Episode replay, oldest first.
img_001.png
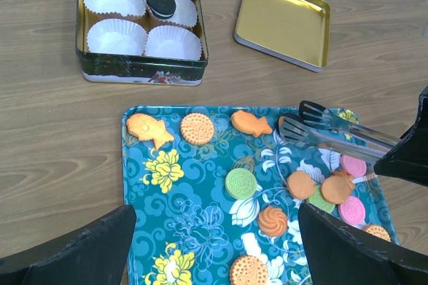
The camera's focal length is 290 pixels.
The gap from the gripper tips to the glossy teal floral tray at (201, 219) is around 21.6 cm.
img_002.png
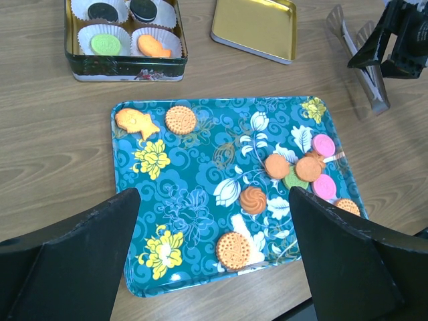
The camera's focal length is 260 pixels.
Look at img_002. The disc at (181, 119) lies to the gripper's left.
